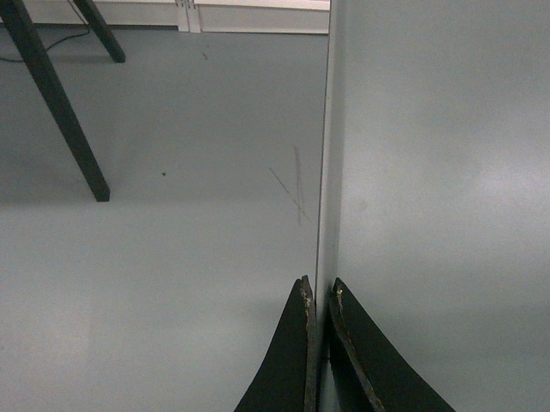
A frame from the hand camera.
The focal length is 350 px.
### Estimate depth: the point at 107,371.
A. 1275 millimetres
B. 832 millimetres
B

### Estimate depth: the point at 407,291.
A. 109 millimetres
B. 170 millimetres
A

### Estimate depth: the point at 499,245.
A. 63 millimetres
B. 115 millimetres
B

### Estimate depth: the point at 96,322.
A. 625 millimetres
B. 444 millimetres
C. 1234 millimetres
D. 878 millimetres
D

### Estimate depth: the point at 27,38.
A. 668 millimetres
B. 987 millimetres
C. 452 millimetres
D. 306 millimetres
A

